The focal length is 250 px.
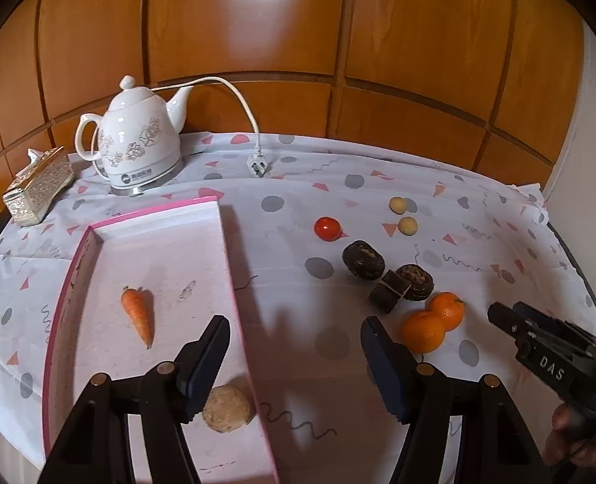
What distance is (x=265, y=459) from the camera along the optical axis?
0.376ft

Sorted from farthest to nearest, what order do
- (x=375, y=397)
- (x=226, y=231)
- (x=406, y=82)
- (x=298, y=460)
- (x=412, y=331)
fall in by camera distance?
(x=406, y=82), (x=226, y=231), (x=412, y=331), (x=375, y=397), (x=298, y=460)

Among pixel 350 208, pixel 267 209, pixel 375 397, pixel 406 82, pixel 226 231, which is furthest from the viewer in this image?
pixel 406 82

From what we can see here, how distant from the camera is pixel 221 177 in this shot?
371 mm

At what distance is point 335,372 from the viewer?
17.1cm

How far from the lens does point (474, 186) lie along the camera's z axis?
0.48 meters

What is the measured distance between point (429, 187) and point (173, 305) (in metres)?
0.42

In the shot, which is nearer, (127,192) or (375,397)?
(375,397)

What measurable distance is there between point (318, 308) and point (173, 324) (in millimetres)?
131

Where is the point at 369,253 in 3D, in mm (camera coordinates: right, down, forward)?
(73, 11, 243)

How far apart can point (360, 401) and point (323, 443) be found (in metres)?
0.04

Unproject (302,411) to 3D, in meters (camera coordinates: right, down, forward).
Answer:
(0.003, 0.122, 0.146)

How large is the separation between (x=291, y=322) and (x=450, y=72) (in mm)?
548

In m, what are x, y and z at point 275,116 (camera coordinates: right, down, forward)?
(-0.042, -0.246, 0.436)

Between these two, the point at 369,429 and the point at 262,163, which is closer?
the point at 369,429

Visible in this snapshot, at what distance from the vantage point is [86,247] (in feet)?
0.72

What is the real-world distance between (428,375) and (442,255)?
0.27 meters

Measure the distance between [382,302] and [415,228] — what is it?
0.15 metres

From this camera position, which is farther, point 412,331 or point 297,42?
point 297,42

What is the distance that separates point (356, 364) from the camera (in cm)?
17.7

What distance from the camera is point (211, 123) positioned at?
17.03 inches

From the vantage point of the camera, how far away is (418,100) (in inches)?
15.77

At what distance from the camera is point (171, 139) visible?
34.4 centimetres
